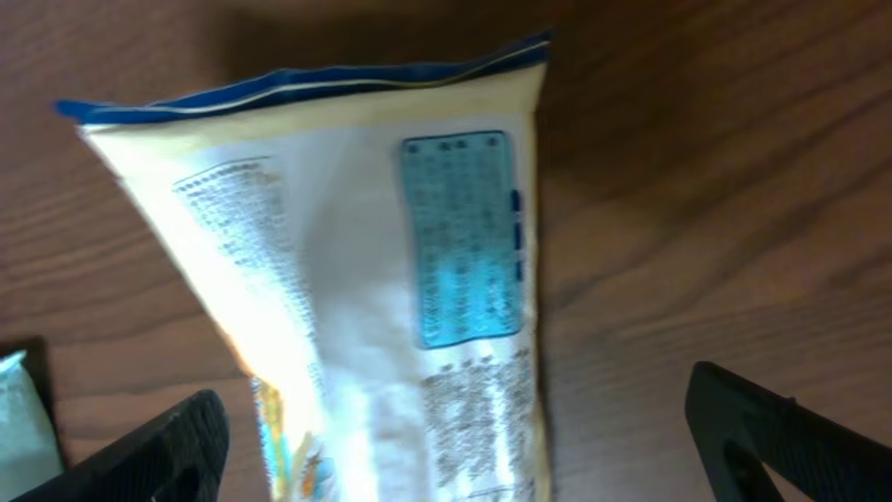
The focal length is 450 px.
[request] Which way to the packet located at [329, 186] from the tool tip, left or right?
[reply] With the gripper as reference, the packet located at [329, 186] sits to the left.
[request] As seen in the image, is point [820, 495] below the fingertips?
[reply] Yes.
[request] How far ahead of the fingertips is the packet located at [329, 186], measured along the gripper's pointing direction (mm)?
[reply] The remaining forward travel before the fingers are even with the packet located at [329, 186] is 39 millimeters.
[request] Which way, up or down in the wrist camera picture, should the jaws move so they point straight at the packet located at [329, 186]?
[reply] In the camera picture, the vertical way to aim at the packet located at [329, 186] is up.
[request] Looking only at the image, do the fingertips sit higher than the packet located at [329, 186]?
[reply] No.
